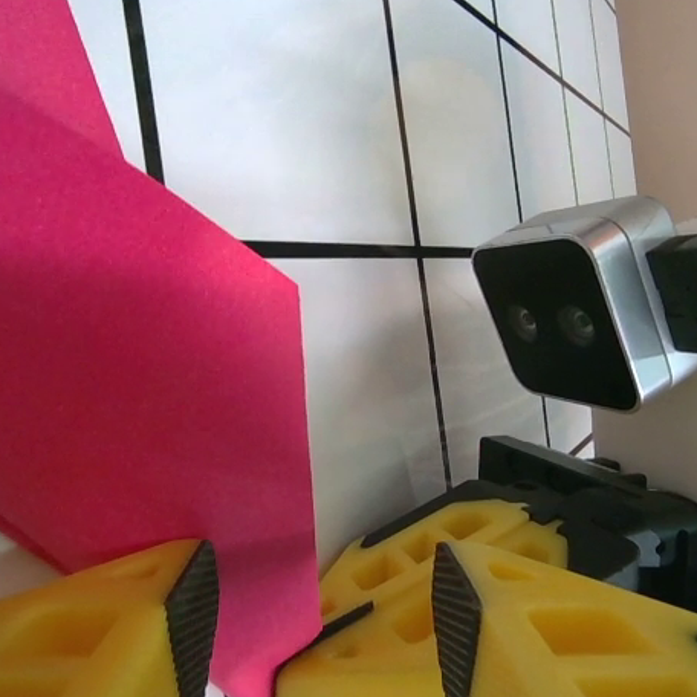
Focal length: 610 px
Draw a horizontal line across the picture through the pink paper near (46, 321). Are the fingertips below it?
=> Yes.
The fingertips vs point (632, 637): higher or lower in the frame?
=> The fingertips are higher in the frame.
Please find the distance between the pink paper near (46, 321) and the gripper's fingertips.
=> 5.6 cm away.
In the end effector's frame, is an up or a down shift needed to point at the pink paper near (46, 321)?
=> Move the gripper up.
